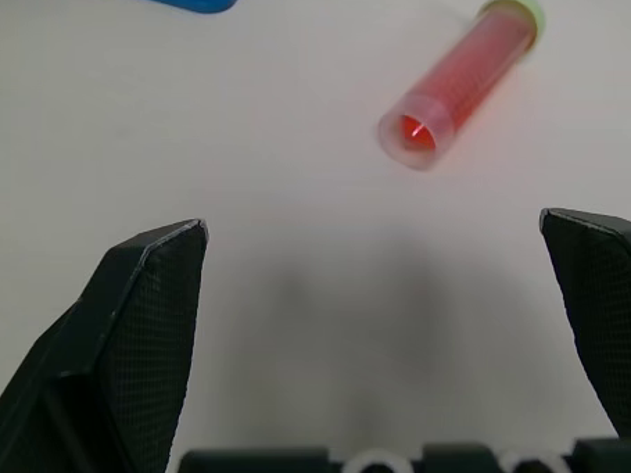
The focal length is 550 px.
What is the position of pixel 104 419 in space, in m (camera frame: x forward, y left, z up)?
(0.063, 0.024, -0.021)

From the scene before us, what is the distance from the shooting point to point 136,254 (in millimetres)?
77

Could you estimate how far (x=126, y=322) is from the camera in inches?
2.69

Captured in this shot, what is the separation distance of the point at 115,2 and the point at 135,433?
242mm

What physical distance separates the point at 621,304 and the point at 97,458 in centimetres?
7.0

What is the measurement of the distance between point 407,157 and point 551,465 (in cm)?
17.1

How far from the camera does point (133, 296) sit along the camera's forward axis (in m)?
0.071

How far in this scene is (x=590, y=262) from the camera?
0.084m

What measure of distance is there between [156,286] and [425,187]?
0.146m

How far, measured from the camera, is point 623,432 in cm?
7.6

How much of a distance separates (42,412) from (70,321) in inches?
0.45

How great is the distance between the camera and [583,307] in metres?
0.087

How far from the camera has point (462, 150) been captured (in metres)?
0.221

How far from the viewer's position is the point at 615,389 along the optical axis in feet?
0.255

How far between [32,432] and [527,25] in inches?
9.79

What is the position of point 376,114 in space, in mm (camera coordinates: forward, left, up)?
(229, -26, 51)

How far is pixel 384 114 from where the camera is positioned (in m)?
0.230

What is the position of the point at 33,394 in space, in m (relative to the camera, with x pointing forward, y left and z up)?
(0.058, 0.029, -0.016)
